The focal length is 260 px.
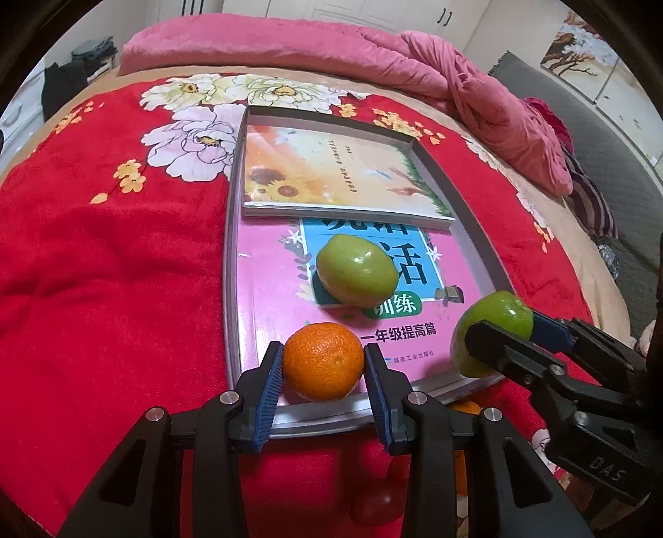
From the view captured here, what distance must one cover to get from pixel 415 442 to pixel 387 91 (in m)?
0.722

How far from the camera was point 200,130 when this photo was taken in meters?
0.215

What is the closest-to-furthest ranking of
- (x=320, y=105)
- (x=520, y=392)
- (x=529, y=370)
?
(x=529, y=370) < (x=520, y=392) < (x=320, y=105)

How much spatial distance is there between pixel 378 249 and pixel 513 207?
13.65 inches

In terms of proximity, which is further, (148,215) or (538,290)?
(538,290)

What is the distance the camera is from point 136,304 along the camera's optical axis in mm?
130

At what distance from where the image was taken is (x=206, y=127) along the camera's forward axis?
0.222 meters

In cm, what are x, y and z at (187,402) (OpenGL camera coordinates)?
(-7.3, -6.3, -11.0)

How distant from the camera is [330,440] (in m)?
0.121

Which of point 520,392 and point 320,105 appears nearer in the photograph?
point 520,392

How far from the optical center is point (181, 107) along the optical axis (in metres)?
0.226

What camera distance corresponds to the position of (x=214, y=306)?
0.142 m

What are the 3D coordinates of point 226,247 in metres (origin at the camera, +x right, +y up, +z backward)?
(-0.053, 0.019, -0.128)

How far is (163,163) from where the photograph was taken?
0.580 feet

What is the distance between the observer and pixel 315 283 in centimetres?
16.7

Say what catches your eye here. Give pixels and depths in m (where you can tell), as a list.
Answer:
- grey-rimmed tray (231,264)
- pink-and-blue book (269,297): 0.153 m
- blanket (103,268)
- sunflower-patterned book (331,173): 0.223 m
- bright orange mandarin (323,361): 0.104 m

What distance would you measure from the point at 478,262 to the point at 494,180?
24.9cm

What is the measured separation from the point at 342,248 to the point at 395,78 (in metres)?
0.665
